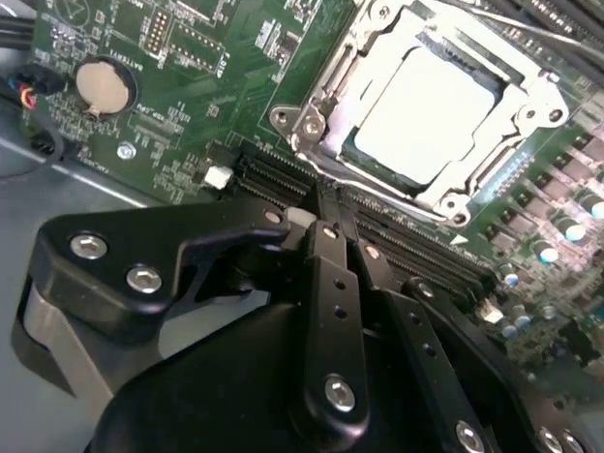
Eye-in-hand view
Between the point at [560, 313] and the thin metal lever near [399, 200], the more distant from the lens is the point at [560, 313].
The distance from the camera to the point at [443, 135] is 15.1cm.
The estimated depth of the coin battery near [100, 83] from the camera is 14.6cm.
Relative to the camera, the silver cpu cover near [326, 107] sits at a depth of 14.9cm.
